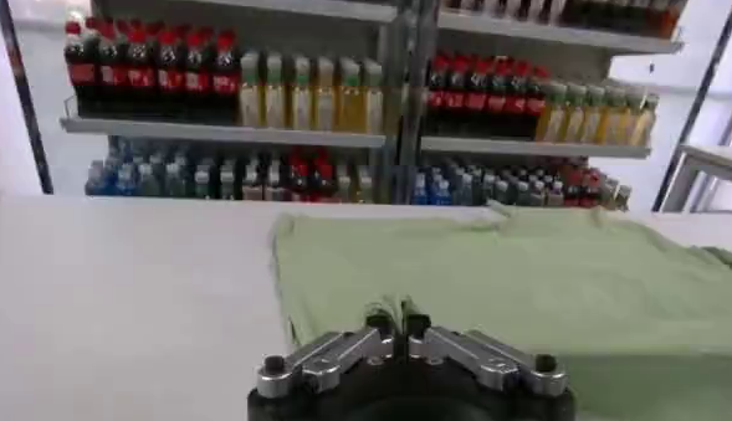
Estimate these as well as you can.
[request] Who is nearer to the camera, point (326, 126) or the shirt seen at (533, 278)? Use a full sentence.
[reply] Of point (326, 126) and the shirt seen at (533, 278), the one in front from the camera's view is the shirt seen at (533, 278).
